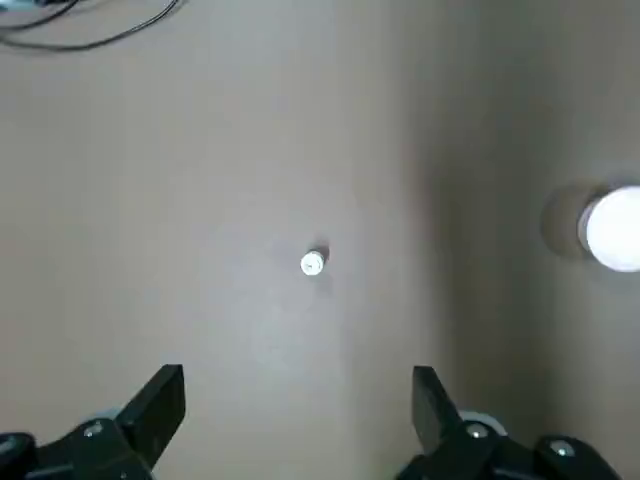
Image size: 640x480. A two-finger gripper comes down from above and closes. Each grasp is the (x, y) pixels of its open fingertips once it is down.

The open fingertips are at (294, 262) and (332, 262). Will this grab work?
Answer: Yes

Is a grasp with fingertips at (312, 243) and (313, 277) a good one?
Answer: Yes

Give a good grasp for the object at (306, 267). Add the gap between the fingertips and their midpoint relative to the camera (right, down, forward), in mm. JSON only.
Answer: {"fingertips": [[300, 251], [327, 270]], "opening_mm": 53, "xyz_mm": [-12, 24, 618]}

